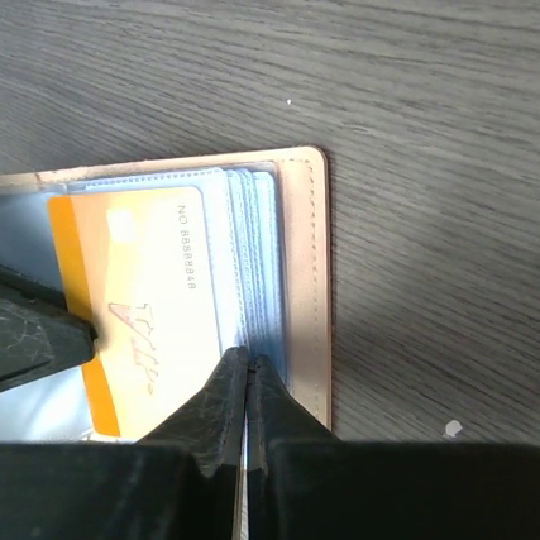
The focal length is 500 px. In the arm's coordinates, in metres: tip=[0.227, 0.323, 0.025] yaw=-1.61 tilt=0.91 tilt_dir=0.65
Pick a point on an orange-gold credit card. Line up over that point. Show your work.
Orange-gold credit card: at (132, 247)
Spot straight below the gripper: (267, 354)
Gap right in the image ≈ -0.032 m
Gap up in the image ≈ 0.034 m
Image right, in the arm's axes = (cos(yaw), sin(yaw)) = (cos(-1.61), sin(-1.61)) = (-0.039, -0.999)
Image up, in the arm's axes = (-sin(yaw), cos(yaw)) = (0.999, -0.039)
Move = gap right × image right + gap up × image up = -0.032 × (-0.039, -0.999) + 0.034 × (0.999, -0.039) = (0.035, 0.031) m
Goal = tip + move = (0.227, 0.323) + (0.035, 0.031) = (0.262, 0.354) m
Length of the move = √(0.035² + 0.031²) = 0.047 m
Lined up to begin with (within 0.02 m)? 0.047 ≥ 0.02, so no
